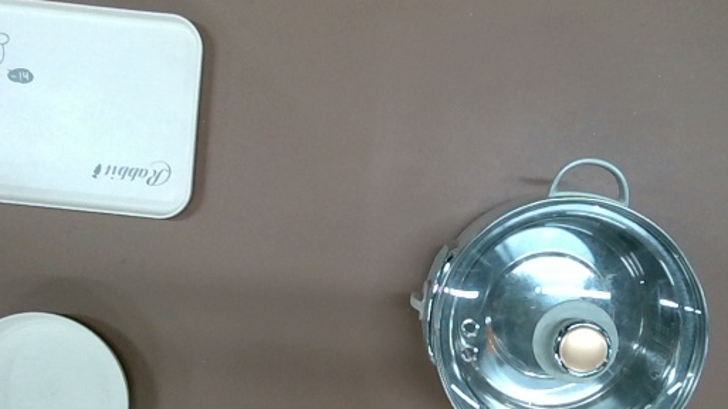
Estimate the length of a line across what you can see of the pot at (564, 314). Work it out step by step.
True size ≈ 24.0 cm
Edge pixels: (452, 405), (680, 253)
Size in pixels = √((680 − 452)² + (405 − 253)²) = 274 px
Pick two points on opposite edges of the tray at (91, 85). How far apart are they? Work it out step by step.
True size ≈ 22.2 cm
Edge pixels: (77, 209), (97, 7)
Size in pixels = √((97 − 77)² + (209 − 7)²) = 203 px
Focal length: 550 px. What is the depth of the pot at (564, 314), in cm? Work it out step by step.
Distance from the camera = focal length × true size ÷ size in pixels = 550 × 24.0 ÷ 274 = 48.2 cm
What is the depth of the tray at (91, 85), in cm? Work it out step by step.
Distance from the camera = focal length × true size ÷ size in pixels = 550 × 22.2 ÷ 203 = 60.1 cm
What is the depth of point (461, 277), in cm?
49.3
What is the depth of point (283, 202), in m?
0.608
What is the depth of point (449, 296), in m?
0.490
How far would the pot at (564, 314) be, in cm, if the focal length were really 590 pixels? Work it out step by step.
Distance from the camera = focal length × true size ÷ size in pixels = 590 × 24.0 ÷ 274 = 51.7 cm
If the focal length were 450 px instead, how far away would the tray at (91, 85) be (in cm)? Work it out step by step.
Distance from the camera = focal length × true size ÷ size in pixels = 450 × 22.2 ÷ 203 = 49.2 cm
